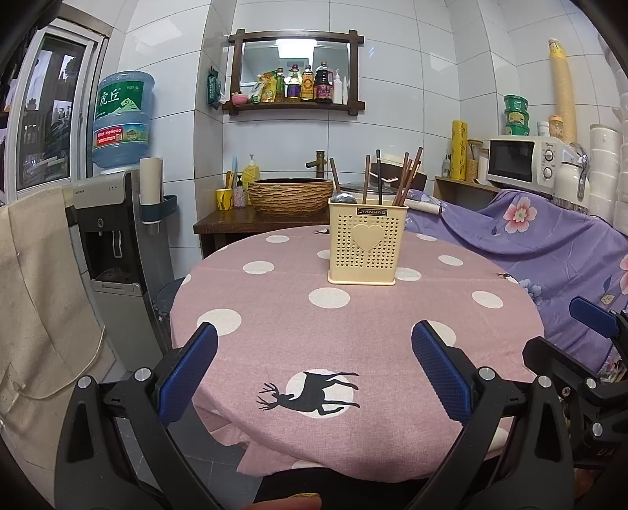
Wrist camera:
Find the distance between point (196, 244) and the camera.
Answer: That's 97.9 centimetres.
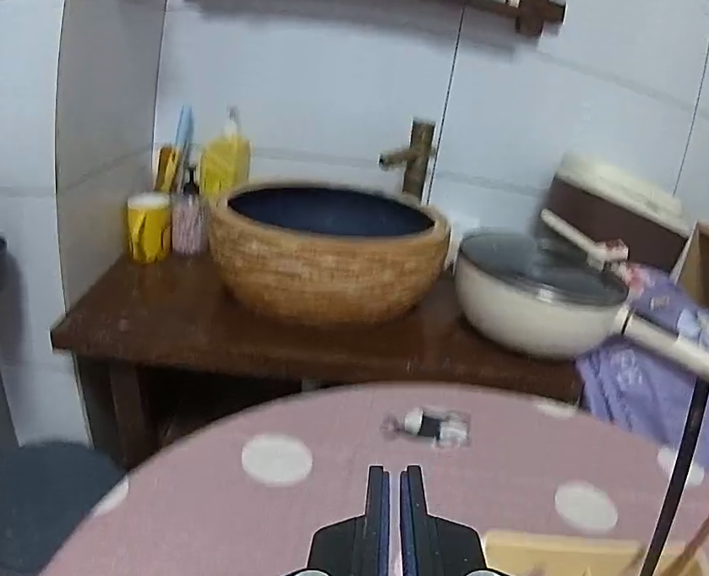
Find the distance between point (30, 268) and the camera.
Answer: That's 69.3 centimetres.
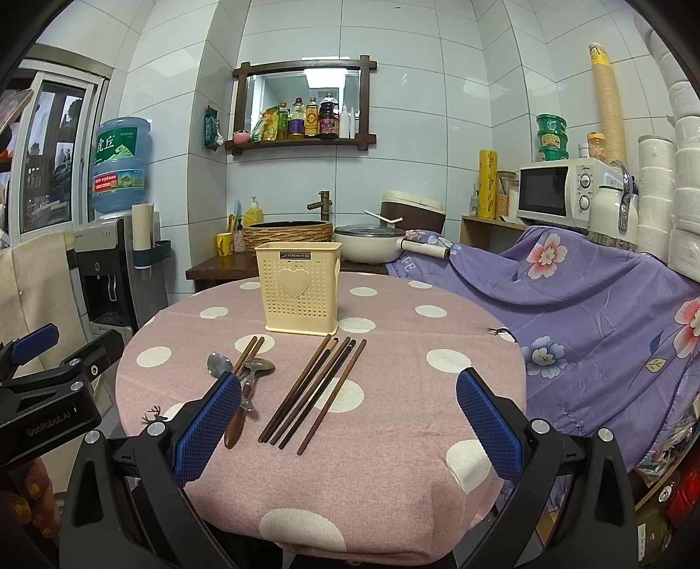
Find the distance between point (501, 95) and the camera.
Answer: That's 100.2 centimetres.
